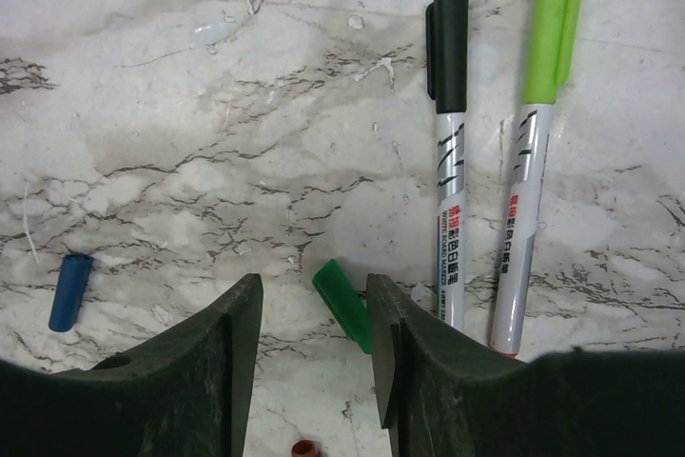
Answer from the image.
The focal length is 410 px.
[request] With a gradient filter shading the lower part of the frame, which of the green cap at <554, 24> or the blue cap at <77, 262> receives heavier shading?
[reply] The blue cap
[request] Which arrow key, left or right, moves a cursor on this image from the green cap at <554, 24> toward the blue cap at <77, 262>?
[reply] Left
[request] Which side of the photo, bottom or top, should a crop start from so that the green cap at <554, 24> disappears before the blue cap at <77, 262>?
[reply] Top
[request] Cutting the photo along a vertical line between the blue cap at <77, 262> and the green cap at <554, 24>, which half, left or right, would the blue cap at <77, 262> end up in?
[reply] Left
